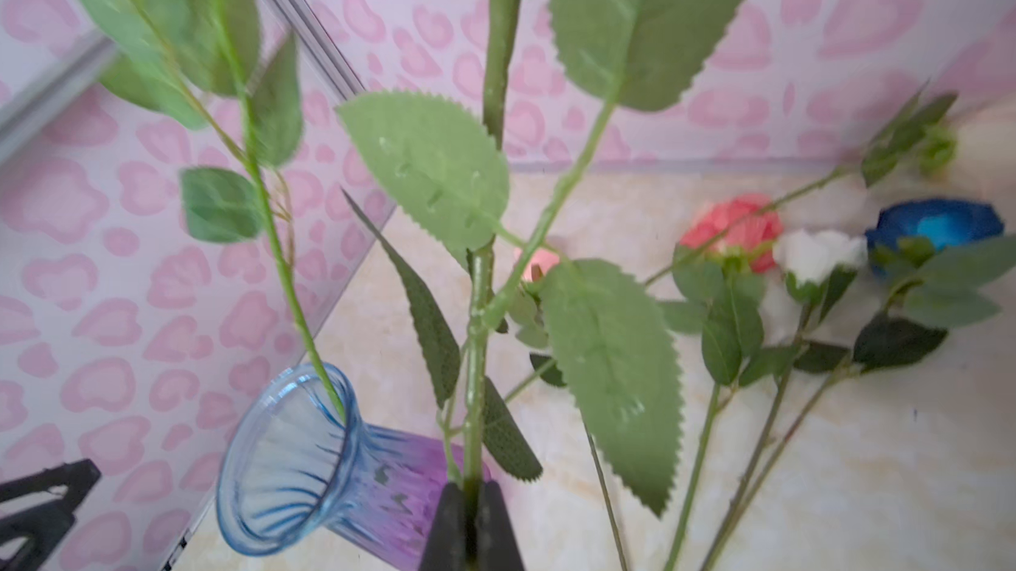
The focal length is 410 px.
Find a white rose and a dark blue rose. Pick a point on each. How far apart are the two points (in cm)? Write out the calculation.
White rose: at (808, 252), depth ≈ 33.1 cm
Dark blue rose: at (910, 217), depth ≈ 30.4 cm
Gap across the image ≈ 5.9 cm
Depth gap = 33.1 − 30.4 = 2.7 cm
Distance = √(gap across the image² + depth gap²) = √(5.9² + 2.7²) = 6.5 cm
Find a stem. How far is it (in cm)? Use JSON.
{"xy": [711, 410], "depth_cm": 34.0}
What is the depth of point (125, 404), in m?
0.533
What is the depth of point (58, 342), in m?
0.476
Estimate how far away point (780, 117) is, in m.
0.421
